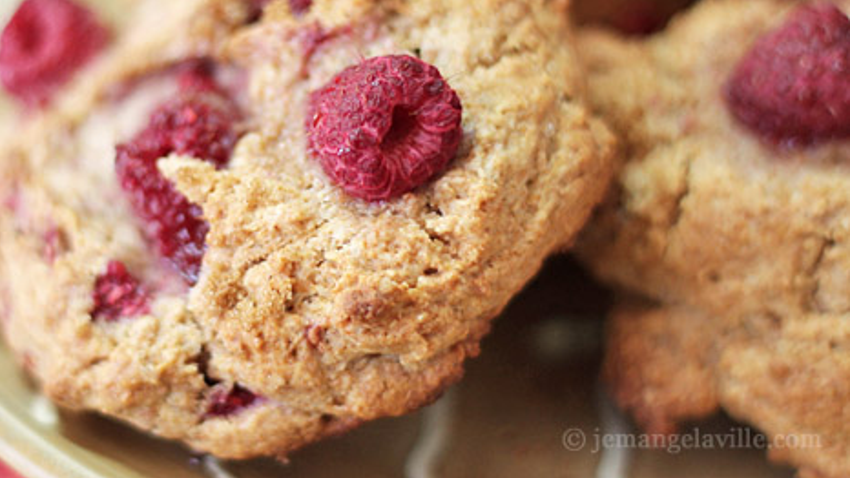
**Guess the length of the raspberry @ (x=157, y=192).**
Around 0.8 inches.

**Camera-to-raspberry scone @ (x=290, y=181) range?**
Around 9.0 inches.

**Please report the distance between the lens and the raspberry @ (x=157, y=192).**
Around 9.2 inches.

